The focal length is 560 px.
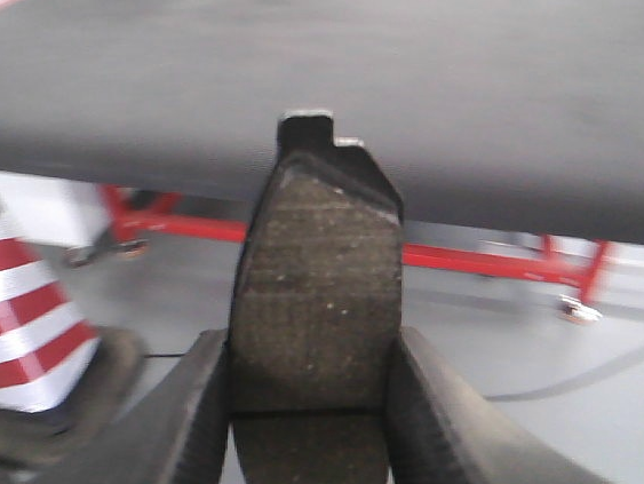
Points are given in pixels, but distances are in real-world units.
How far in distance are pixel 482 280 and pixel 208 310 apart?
795 millimetres

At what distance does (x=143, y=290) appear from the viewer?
1.67 m

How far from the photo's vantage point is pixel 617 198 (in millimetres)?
568

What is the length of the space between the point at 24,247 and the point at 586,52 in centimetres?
104.8

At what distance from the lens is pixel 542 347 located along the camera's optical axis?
1.48 metres

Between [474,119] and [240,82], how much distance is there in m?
0.32

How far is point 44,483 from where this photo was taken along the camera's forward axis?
66 millimetres

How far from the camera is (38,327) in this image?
3.863 ft

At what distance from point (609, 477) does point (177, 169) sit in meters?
1.12

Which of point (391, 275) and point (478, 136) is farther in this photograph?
point (478, 136)

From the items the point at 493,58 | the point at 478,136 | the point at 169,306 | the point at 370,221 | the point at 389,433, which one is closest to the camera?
the point at 370,221

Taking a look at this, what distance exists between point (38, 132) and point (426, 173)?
0.49 m

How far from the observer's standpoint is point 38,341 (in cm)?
118.0

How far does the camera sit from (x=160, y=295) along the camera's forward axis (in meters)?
1.65

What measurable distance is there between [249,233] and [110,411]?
1356 millimetres

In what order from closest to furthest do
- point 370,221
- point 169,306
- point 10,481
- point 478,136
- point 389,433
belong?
point 370,221 → point 389,433 → point 478,136 → point 10,481 → point 169,306

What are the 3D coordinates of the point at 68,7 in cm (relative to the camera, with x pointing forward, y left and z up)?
(104.0, 47.5, 44.0)

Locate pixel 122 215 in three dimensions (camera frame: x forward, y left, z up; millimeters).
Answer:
(1698, 604, 80)

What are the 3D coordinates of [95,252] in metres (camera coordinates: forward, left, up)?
(1.776, 0.718, -0.032)

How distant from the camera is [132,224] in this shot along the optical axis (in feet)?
5.63

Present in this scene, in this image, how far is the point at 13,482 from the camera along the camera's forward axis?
117.0cm

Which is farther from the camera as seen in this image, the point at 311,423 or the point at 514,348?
the point at 514,348

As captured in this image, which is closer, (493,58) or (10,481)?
(493,58)
